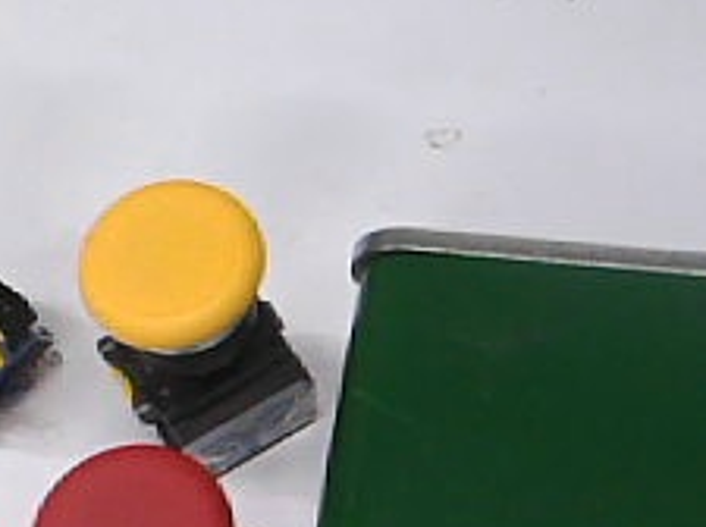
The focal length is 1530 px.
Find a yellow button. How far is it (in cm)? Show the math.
Pixel: (177, 255)
Edge pixels: (80, 265), (265, 265)
Apparent size = 265 − 80 = 185 px
Physical size ≈ 3.7 cm
Depth = focal length × physical size ÷ apparent size = 1530 × 3.7 ÷ 185 = 30.6 cm
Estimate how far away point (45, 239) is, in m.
0.40
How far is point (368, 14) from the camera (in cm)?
42.5
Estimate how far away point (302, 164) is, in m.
0.41
